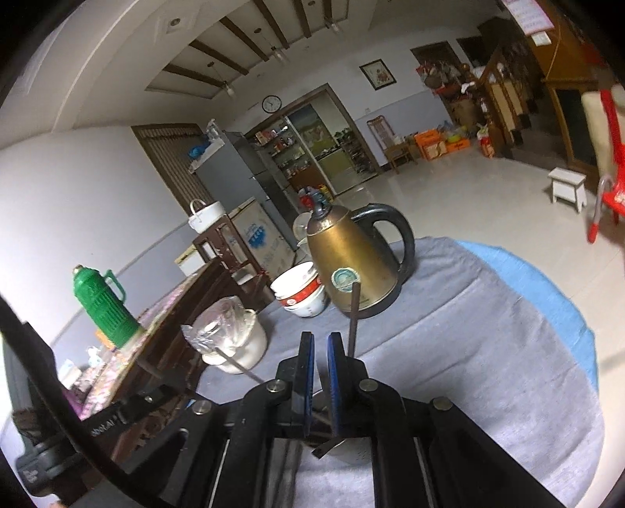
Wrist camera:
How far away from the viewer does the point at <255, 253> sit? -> 2.037 metres.
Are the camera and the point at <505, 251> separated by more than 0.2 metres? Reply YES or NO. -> YES.
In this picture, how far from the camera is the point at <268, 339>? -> 0.610 metres.
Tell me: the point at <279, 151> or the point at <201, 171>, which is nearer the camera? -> The point at <201, 171>.
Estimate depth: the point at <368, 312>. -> 0.466 metres.
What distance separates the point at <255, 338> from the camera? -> 0.545 metres.
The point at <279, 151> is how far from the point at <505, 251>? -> 4.676 metres.
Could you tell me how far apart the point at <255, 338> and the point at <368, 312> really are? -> 0.272 metres.
